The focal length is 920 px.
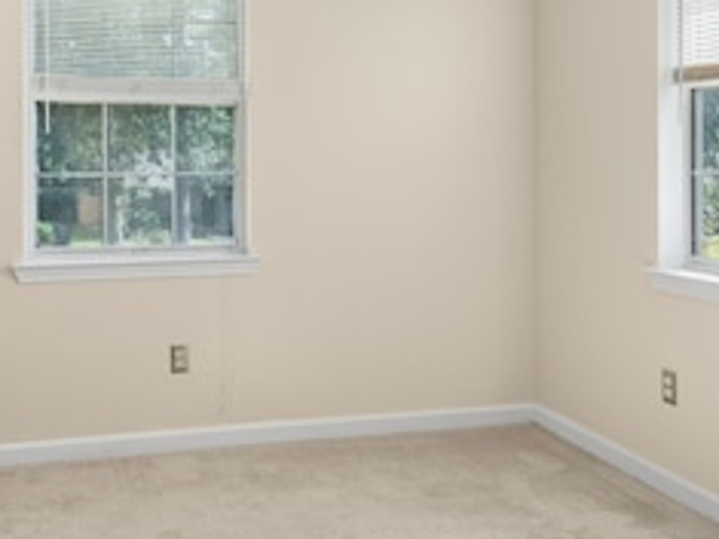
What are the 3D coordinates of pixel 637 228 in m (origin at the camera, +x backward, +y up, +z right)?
(-3.58, 0.17, 1.02)

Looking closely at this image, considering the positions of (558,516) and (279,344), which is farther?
(279,344)

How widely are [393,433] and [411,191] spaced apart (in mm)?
1052

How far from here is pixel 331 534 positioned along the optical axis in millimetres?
3017

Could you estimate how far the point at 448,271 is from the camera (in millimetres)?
4170

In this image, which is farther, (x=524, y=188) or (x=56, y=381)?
(x=524, y=188)

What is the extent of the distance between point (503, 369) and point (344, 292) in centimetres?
84

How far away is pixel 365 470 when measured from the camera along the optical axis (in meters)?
3.64

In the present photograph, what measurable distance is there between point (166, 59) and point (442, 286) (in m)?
1.56

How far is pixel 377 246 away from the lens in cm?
405

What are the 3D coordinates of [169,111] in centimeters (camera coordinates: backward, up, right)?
(-370, 66, -79)

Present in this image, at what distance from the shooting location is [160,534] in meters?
2.96

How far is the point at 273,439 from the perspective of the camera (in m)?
3.93

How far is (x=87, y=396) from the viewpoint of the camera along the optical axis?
3.65 metres

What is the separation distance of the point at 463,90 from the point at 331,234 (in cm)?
88

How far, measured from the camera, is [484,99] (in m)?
4.14

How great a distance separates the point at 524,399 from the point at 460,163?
111 cm

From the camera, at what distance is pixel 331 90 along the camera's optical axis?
3887 mm

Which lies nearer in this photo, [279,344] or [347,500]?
[347,500]

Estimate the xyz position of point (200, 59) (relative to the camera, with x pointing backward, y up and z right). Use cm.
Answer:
(-371, 88, -67)

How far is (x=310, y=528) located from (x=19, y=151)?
5.82 feet
